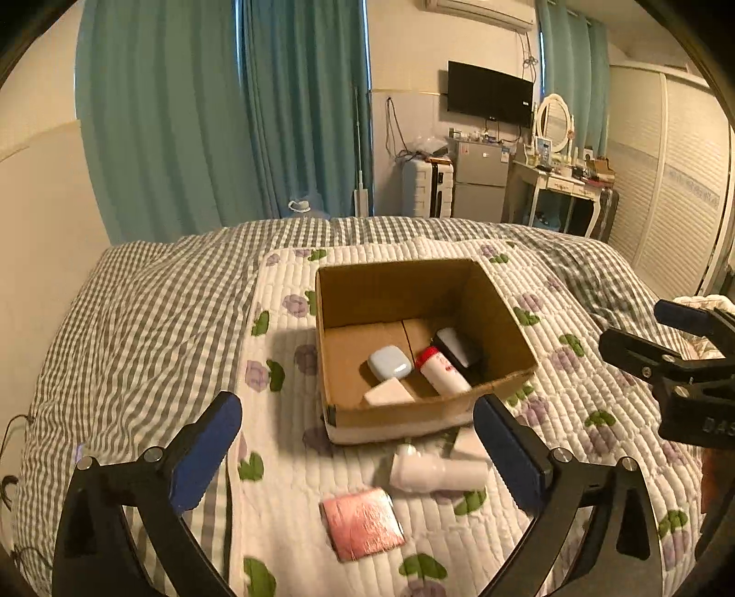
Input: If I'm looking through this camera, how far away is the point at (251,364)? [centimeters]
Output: Close to 32.1 centimetres.
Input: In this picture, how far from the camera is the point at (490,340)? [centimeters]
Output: Maybe 32.8 centimetres.
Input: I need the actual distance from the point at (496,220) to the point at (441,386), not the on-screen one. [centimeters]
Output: About 188.7 centimetres, straight-line.
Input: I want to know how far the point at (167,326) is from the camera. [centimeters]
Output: About 33.6 centimetres from the camera.
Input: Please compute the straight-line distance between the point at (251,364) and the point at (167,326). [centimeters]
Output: About 14.8 centimetres, straight-line.
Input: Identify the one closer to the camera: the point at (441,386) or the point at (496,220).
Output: The point at (441,386) is closest.
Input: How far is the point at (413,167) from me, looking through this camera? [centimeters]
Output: 160.6 centimetres or so.
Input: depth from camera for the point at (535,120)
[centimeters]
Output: I'd estimate 145.5 centimetres.
